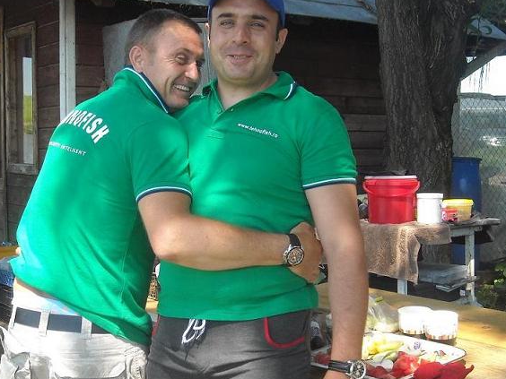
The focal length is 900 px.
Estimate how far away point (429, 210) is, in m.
4.459
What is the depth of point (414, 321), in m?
2.978
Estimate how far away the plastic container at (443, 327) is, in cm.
294.4
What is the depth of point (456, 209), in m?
4.683
